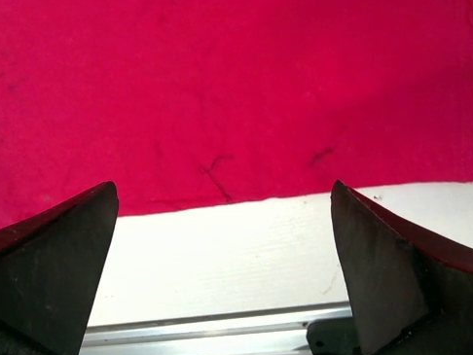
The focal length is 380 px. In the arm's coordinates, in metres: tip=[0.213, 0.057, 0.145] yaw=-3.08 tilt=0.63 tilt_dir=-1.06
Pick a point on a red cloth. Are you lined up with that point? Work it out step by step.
Red cloth: pixel (196, 59)
Spot straight below the gripper: (289, 113)
Error right in the image ≈ -0.069 m
Error up in the image ≈ 0.035 m
Image right, in the arm's axes = (cos(yaw), sin(yaw)) = (cos(-3.08), sin(-3.08)) = (-0.998, -0.062)
Image up, in the arm's axes = (-sin(yaw), cos(yaw)) = (0.062, -0.998)
Move = error right · image right + error up · image up = -0.069 · (-0.998, -0.062) + 0.035 · (0.062, -0.998) = (0.071, -0.031) m
Target = tip + move = (0.213, 0.057) + (0.071, -0.031) = (0.284, 0.026) m
Distance to move = √(0.071² + (-0.031)²) = 0.077 m
Lined up (within 0.02 m)? 0.077 ≥ 0.02, so no
